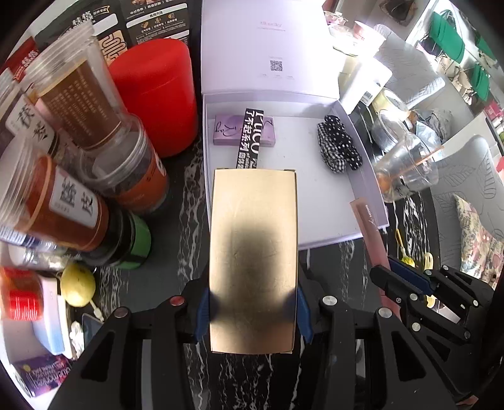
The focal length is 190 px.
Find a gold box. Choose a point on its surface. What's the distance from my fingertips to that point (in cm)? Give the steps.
Where the fingertips would meet: at (250, 263), depth ≈ 13.1 cm
Gold box: at (252, 268), depth ≈ 9.2 cm
Forward = object depth − fingertip depth = 9.2 − 13.1 = -3.9 cm
Right of the fingertips ≈ 0.1 cm
Down from the fingertips ≈ -0.8 cm
Straight-line distance = √(forward² + right² + down²) = √((-3.9)² + 0.1² + (-0.8)²) = 4.0 cm
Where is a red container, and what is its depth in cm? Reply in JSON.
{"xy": [151, 76], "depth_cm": 13.0}
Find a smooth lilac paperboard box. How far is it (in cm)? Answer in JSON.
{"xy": [226, 130], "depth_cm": 26.1}
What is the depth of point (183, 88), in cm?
17.5
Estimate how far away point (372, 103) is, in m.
0.367
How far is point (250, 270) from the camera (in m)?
0.091
